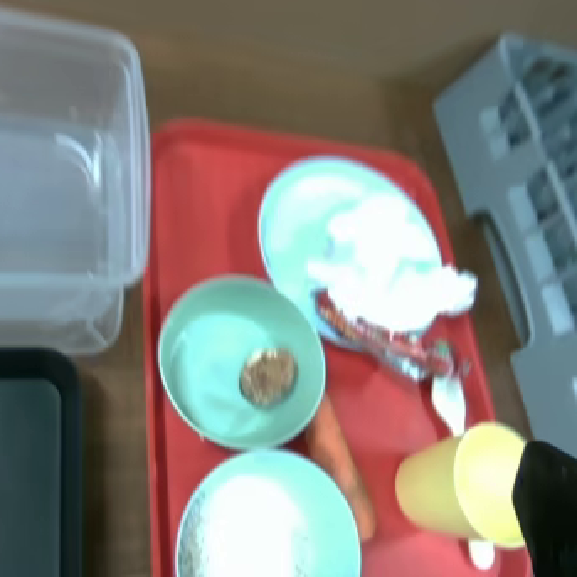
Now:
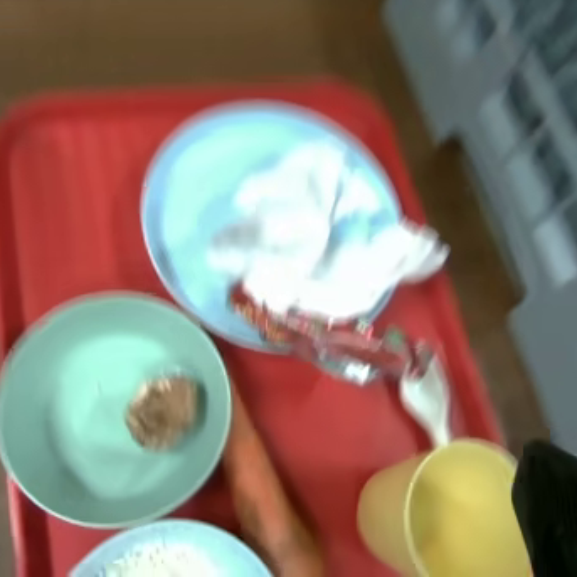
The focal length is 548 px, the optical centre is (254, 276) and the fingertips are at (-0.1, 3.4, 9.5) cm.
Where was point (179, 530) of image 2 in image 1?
[285, 460]
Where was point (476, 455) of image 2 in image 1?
[501, 434]
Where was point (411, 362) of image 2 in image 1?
[453, 368]
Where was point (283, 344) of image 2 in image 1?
[357, 341]
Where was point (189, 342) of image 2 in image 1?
[293, 324]
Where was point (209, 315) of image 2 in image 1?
[299, 311]
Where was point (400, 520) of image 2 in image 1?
[448, 476]
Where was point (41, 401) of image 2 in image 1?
[173, 352]
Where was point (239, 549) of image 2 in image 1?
[327, 481]
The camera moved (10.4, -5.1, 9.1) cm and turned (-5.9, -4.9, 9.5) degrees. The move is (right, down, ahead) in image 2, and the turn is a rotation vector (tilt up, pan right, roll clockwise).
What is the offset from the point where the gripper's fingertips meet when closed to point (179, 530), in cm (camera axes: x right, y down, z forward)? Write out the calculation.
In image 1: (285, 460)
Lens distortion: small
Without the rotation = (285, 460) rotated by (5.9, 4.9, -9.5) degrees = (356, 390)
Disparity in x = 356 - 179 = 177 px
Pixels from centre = 356 - 254 = 102 px
Depth = (focal length * move right - pixels from centre * move ahead) / disparity = (548 * 10.4 - 102 * 9.1) / 177 = (5699.2 - 928.2) / 177 = 4771 / 177 = 27.0 cm
Right of the camera = (x - centre x) * depth / focal length = (179 - 254) * 27.0 / 548 = -3.7 cm
Down from the camera = (y - centre y) * depth / focal length = (530 - 276) * 27.0 / 548 = 12.5 cm
Offset = (right, down, depth) - fingertips = (-3.7, 12.5, 27.0) - (-0.1, 3.4, 9.5) = (-3.6, 9.1, 17.5) cm
Would closing now pinch that exact spot? no
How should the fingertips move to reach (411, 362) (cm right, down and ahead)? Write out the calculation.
In image 1: (453, 368)
Lens distortion: small
Without the rotation = (453, 368) rotated by (5.9, 4.9, -9.5) degrees = (514, 274)
Disparity in x = 514 - 411 = 103 px
Pixels from centre = 514 - 254 = 260 px
Depth = (focal length * move right - pixels from centre * move ahead) / disparity = (548 * 10.4 - 260 * 9.1) / 103 = (5699.2 - 2366) / 103 = 3333.2 / 103 = 32.4 cm
Right of the camera = (x - centre x) * depth / focal length = (411 - 254) * 32.4 / 548 = 9.3 cm
Down from the camera = (y - centre y) * depth / focal length = (362 - 276) * 32.4 / 548 = 5.1 cm
Offset = (right, down, depth) - fingertips = (9.3, 5.1, 32.4) - (-0.1, 3.4, 9.5) = (9.4, 1.7, 22.9) cm
Would closing now pinch that exact spot? no
